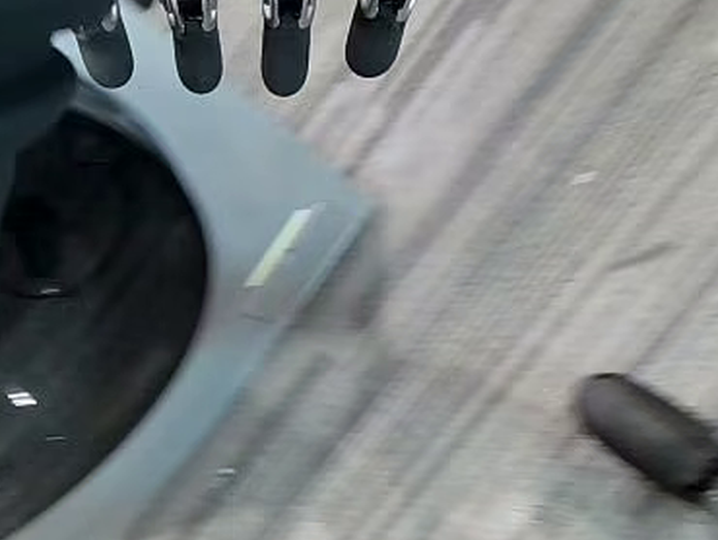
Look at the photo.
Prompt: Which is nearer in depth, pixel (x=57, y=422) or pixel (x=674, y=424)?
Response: pixel (x=57, y=422)

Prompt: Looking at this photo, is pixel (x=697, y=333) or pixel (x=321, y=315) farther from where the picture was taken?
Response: pixel (x=321, y=315)

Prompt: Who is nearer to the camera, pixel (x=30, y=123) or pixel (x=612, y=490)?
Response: pixel (x=30, y=123)

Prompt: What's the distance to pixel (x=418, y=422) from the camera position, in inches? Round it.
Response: about 26 inches

